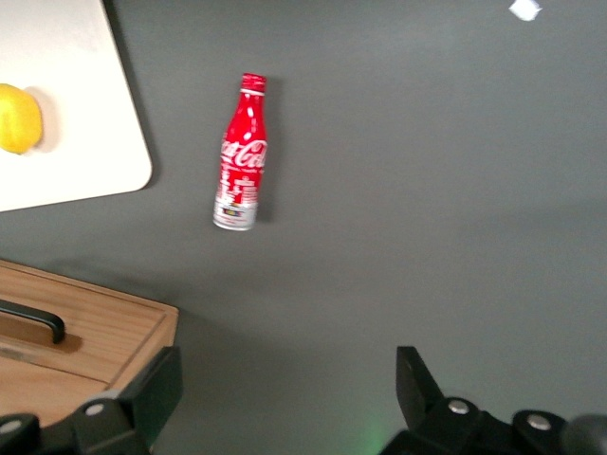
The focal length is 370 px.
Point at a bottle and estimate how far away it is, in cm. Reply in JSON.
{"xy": [243, 147], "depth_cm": 42.5}
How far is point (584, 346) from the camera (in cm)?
55.8
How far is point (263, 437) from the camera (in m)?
0.639
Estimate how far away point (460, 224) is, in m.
0.499
